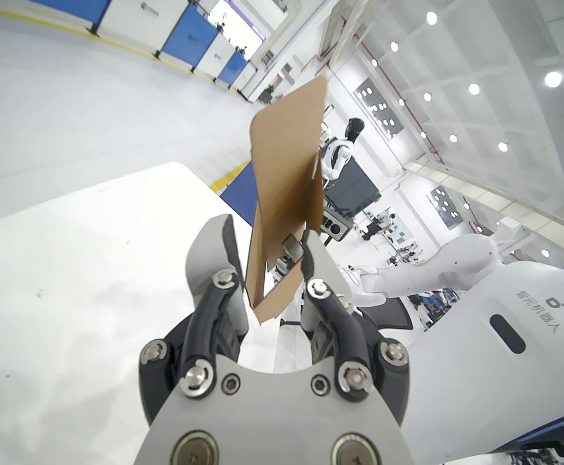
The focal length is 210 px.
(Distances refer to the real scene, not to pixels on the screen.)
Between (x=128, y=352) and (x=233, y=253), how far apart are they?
13.87 inches

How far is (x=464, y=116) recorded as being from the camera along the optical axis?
435.3 cm

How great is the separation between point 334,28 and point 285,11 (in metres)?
1.843

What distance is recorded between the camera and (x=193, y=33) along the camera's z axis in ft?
11.781

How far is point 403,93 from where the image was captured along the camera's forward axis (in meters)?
5.722

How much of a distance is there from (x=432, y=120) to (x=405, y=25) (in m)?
2.516

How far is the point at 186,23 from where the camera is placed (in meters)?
3.317

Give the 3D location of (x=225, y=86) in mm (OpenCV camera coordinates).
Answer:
(-1383, -4325, 5817)

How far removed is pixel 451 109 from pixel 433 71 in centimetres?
97.2

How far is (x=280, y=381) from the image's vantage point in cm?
5.8

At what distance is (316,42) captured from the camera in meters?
5.969

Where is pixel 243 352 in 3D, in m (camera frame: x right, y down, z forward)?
(-0.072, 0.264, 0.482)

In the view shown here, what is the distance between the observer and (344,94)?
20.467 ft

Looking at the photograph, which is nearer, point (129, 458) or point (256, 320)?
point (129, 458)

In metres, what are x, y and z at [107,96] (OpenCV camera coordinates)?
(-1.537, -1.308, 1.820)

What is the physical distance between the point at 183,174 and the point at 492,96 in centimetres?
551.8

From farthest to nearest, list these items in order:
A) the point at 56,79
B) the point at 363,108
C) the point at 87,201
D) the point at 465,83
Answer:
the point at 363,108 > the point at 465,83 > the point at 56,79 > the point at 87,201

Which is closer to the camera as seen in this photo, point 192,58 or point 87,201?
point 87,201

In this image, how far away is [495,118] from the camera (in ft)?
12.028

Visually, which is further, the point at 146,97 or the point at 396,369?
the point at 146,97

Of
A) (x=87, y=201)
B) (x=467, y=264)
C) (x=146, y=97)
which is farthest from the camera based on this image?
(x=146, y=97)

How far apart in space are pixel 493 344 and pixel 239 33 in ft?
21.975

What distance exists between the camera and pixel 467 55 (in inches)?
127.58
